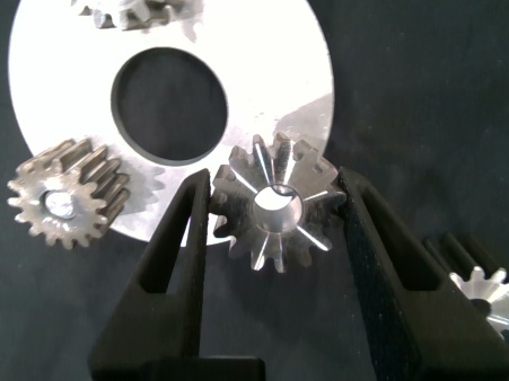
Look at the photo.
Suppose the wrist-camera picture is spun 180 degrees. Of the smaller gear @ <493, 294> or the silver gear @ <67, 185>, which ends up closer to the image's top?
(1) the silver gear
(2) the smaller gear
(2)

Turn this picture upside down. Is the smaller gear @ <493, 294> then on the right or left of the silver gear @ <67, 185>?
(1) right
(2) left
(2)

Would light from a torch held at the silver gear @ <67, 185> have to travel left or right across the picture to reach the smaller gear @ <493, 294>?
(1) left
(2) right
(2)

